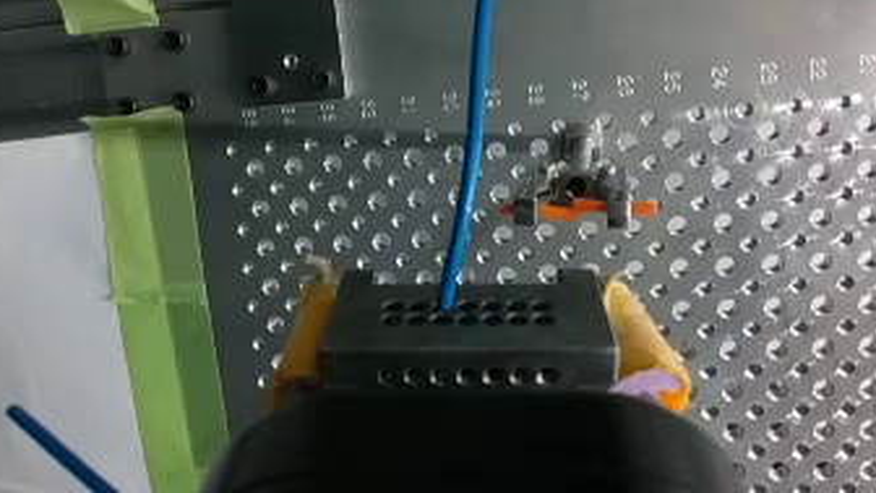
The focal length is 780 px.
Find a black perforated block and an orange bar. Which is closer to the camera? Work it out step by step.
Black perforated block: at (467, 337), depth ≈ 10.6 cm
Orange bar: at (577, 209), depth ≈ 20.6 cm
Comparison: 10.6 < 20.6
Closer to the camera: black perforated block
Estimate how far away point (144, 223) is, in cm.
40.1
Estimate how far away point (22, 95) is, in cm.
40.3
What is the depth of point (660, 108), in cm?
35.0
